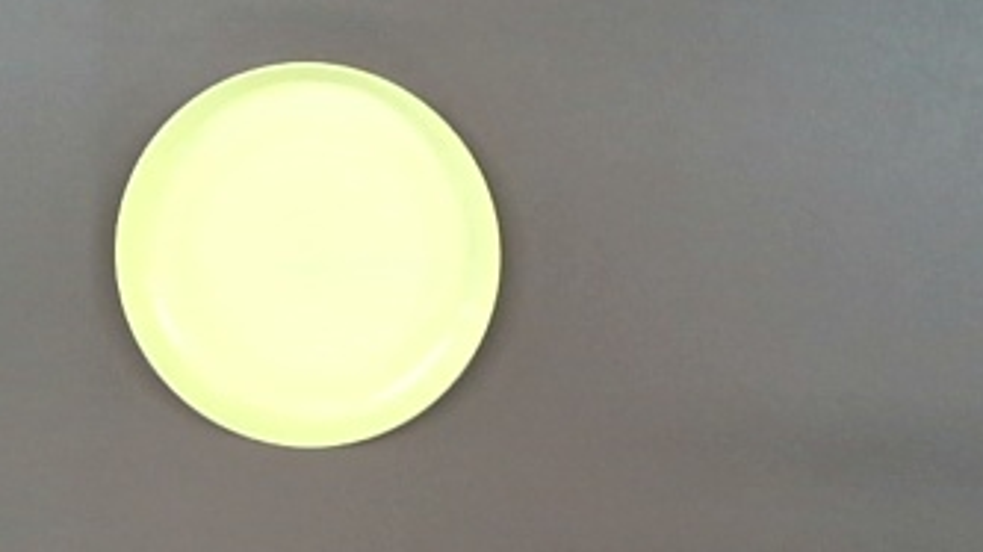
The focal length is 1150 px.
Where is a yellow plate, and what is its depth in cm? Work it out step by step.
Location: (308, 255)
Edge pixels: (116, 255), (500, 255)
Size in the image = 500 − 116 = 384 px
Real size ≈ 18.5 cm
Distance = focal length × real size / size in the image = 1150 × 18.5 / 384 = 55.4 cm
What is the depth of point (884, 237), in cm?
55.8
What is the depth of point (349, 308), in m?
0.565
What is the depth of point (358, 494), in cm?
59.1
